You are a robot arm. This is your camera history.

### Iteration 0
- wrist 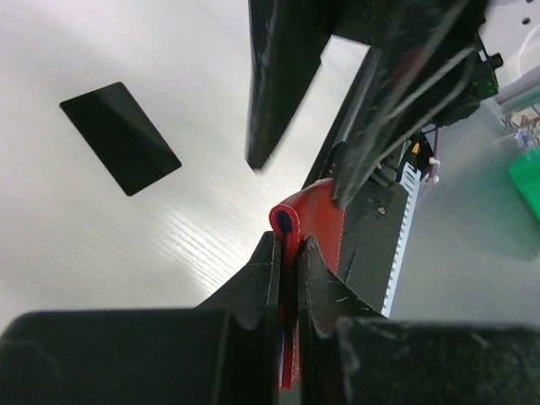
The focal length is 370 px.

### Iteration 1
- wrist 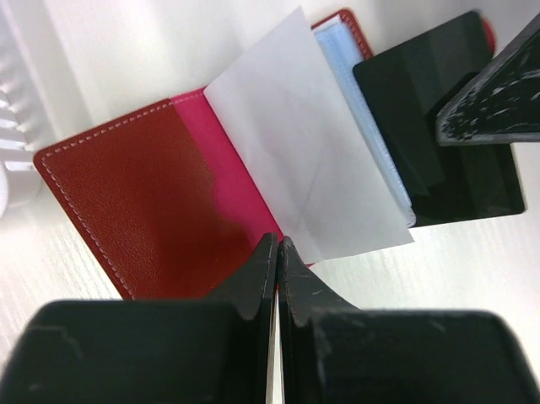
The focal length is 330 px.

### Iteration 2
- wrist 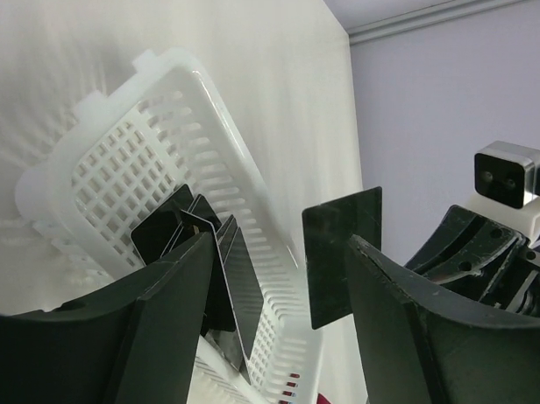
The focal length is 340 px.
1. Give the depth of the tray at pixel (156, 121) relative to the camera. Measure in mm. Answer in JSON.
{"value_mm": 187}
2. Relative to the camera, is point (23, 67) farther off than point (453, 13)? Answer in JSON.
{"value": false}
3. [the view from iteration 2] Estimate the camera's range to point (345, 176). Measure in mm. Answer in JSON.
{"value_mm": 601}
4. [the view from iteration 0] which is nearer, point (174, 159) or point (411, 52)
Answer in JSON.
{"value": "point (411, 52)"}
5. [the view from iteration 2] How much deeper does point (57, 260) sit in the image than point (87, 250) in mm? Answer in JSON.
{"value_mm": 32}
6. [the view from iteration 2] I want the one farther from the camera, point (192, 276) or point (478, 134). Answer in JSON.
{"value": "point (478, 134)"}
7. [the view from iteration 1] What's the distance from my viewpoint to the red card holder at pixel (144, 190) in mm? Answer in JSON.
{"value_mm": 127}
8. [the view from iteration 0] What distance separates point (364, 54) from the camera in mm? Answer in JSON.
{"value_mm": 509}
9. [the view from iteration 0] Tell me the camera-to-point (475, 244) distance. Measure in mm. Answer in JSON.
{"value_mm": 509}
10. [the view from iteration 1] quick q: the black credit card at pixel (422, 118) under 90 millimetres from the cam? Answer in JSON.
{"value": false}
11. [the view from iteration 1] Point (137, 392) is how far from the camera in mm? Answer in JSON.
{"value_mm": 29}
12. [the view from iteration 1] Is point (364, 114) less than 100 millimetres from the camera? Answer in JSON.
{"value": false}
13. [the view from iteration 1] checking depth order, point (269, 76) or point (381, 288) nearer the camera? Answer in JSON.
{"value": "point (269, 76)"}
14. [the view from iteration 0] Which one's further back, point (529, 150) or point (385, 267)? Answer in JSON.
{"value": "point (529, 150)"}
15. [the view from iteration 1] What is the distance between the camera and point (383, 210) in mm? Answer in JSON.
{"value_mm": 126}
